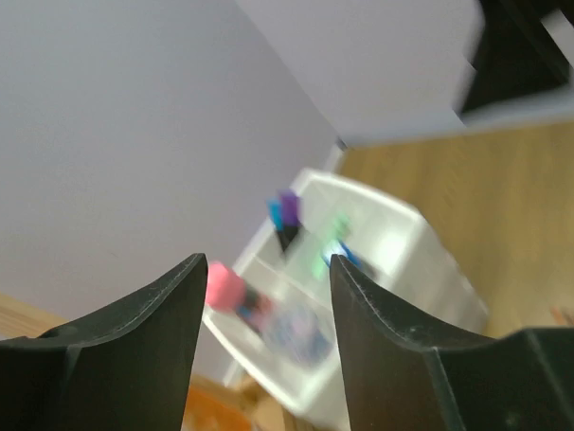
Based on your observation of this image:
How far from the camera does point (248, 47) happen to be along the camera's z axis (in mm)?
765

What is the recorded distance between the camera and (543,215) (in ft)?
1.761

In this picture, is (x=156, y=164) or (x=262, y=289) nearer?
(x=262, y=289)

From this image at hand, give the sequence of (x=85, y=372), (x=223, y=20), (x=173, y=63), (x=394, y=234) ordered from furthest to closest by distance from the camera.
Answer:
(x=223, y=20) → (x=173, y=63) → (x=394, y=234) → (x=85, y=372)

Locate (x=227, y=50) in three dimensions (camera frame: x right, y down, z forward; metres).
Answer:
(-0.118, -0.327, 0.731)

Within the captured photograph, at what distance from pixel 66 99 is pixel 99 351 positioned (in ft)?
1.963

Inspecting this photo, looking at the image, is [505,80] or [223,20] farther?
[223,20]

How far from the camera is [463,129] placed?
0.725 metres

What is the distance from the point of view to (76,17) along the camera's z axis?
552 millimetres

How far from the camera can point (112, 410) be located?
7.0 centimetres

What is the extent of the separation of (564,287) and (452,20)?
0.441m

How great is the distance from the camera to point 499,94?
258mm

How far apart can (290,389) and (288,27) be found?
674 mm

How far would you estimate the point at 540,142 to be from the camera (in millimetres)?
606

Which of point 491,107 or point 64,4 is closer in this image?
point 491,107

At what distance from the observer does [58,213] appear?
541mm

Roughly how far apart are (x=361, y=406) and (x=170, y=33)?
2.319ft

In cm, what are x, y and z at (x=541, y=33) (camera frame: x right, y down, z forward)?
(14.3, -10.2, 20.7)

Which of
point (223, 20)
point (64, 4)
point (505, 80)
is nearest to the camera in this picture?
point (505, 80)

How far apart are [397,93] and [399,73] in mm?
50

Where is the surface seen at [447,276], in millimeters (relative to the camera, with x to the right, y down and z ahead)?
(185, 70, 427)

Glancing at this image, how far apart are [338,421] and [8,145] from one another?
546 mm

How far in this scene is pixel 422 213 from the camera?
0.670m
